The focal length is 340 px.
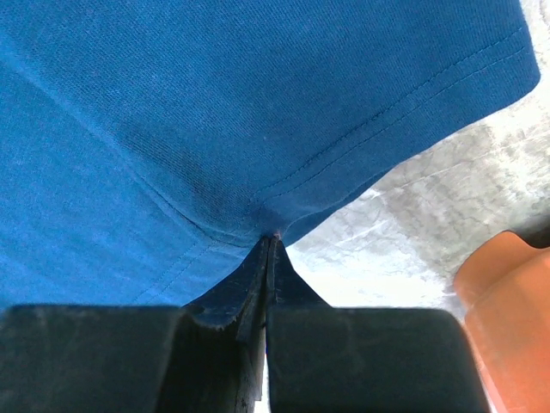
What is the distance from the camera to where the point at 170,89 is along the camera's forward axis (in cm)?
9.7

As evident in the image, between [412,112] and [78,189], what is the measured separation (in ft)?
0.411

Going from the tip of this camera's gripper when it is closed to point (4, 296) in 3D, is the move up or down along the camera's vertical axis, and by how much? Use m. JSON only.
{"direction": "down", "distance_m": 0.028}

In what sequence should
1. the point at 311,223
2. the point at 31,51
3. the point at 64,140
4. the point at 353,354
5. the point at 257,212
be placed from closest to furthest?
the point at 353,354 → the point at 31,51 → the point at 64,140 → the point at 257,212 → the point at 311,223

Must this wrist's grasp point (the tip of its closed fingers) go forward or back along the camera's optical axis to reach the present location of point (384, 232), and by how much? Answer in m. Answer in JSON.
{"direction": "forward", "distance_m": 0.028}

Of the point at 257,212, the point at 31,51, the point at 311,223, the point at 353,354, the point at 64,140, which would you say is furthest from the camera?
the point at 311,223

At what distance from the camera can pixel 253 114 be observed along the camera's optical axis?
109 mm

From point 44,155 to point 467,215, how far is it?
7.51 inches

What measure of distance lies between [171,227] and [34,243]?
60 millimetres

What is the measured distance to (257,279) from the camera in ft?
0.322

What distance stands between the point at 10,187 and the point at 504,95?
0.176m

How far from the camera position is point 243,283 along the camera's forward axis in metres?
0.094

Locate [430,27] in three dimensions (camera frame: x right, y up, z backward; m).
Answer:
(0.042, 0.050, -0.095)

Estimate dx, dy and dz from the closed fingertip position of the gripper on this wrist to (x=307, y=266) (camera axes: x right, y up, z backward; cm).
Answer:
(1.9, -1.6, -4.0)

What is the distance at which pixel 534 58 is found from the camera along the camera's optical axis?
4.10 inches

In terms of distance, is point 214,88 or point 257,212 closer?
point 214,88

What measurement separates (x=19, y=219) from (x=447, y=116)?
0.168 metres

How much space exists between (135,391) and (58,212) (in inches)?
5.22

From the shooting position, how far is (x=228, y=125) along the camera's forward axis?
0.360 feet

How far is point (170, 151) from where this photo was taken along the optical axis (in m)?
0.112

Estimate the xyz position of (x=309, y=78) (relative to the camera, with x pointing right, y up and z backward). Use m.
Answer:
(0.009, 0.038, -0.103)

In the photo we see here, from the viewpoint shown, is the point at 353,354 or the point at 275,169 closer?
the point at 353,354

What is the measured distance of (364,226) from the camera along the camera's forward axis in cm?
17.1

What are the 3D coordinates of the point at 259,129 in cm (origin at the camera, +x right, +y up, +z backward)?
(-0.7, 2.5, -11.3)

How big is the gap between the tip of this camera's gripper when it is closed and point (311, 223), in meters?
0.024

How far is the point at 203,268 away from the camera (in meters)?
0.174

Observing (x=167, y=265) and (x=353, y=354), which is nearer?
(x=353, y=354)
